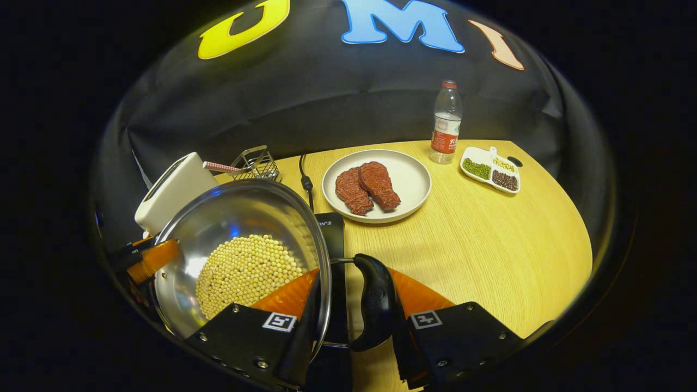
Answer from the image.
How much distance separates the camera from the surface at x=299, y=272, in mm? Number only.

167

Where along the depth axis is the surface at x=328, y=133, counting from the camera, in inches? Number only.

17.5

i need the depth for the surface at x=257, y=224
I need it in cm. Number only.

20.6

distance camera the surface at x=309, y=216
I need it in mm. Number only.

142

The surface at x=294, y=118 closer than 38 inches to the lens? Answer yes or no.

Yes

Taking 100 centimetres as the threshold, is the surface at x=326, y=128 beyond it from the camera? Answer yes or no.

No

